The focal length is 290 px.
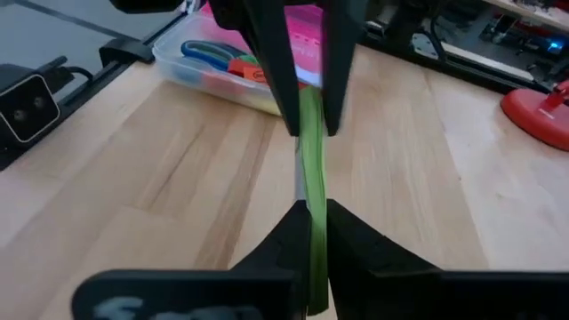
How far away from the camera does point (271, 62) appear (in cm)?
10.4

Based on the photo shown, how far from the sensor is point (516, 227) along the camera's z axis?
12.47 inches

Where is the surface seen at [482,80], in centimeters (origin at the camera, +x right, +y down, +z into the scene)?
(38.6, -16.0, 55.9)

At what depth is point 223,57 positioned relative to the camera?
359 mm

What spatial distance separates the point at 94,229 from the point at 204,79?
185mm

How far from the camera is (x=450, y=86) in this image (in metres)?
0.528

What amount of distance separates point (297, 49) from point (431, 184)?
0.846 ft

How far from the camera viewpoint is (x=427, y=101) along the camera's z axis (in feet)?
1.525

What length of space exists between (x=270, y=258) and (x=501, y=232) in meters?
0.342

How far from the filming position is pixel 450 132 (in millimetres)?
419

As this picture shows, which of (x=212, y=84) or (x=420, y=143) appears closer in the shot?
(x=212, y=84)

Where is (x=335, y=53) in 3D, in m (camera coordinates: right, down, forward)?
(0.018, -0.039, 0.105)

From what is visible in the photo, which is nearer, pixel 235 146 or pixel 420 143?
pixel 235 146

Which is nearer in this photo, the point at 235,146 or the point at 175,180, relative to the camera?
the point at 175,180

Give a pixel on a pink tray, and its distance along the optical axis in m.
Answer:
(302,36), 0.477 m

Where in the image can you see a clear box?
[200,66]

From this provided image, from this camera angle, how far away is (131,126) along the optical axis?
27.5 centimetres

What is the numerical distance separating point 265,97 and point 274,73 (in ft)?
0.712

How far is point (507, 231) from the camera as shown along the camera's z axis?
309 millimetres
